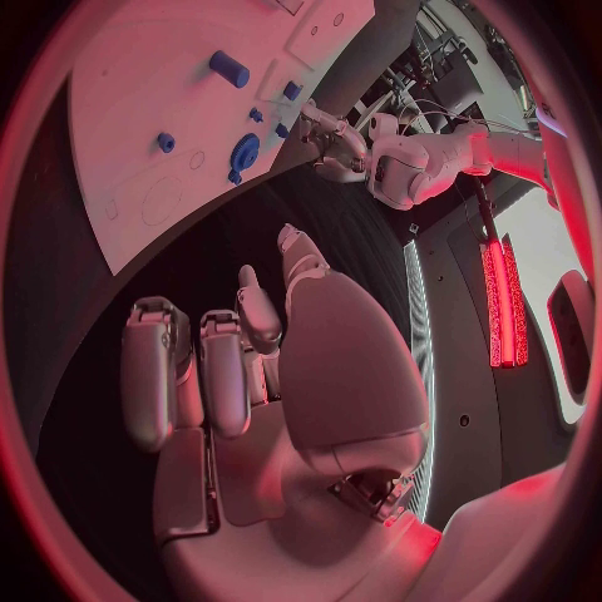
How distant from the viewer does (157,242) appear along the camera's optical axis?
0.684ft

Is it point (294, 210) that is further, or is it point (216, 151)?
point (294, 210)

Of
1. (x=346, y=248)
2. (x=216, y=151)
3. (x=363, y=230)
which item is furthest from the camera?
(x=363, y=230)

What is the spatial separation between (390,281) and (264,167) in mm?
1508

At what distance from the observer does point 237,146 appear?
21.7cm

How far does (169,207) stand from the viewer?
18.3 centimetres

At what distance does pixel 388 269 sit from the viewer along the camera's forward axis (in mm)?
1557

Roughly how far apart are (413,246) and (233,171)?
112.09 inches

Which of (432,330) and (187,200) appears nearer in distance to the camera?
(187,200)

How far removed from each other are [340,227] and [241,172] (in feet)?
3.233

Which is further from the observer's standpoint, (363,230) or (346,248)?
(363,230)

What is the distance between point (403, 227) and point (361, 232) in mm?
1568

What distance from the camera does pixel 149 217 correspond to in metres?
0.158

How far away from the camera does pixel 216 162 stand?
20.8 cm

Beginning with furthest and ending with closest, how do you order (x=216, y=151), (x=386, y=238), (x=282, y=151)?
1. (x=386, y=238)
2. (x=282, y=151)
3. (x=216, y=151)

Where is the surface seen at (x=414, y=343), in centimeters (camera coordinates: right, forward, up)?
(110.6, 134.1, -32.4)

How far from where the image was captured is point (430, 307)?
1.424 m

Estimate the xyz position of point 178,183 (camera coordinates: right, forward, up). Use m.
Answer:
(-0.155, 0.170, 0.122)

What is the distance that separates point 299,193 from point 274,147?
0.664m

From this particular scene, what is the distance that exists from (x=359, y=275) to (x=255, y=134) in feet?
3.281

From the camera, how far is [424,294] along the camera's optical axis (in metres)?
1.590

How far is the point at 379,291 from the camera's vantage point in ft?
4.032

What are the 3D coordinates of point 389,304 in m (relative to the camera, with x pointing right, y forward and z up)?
(0.774, 1.286, -0.028)
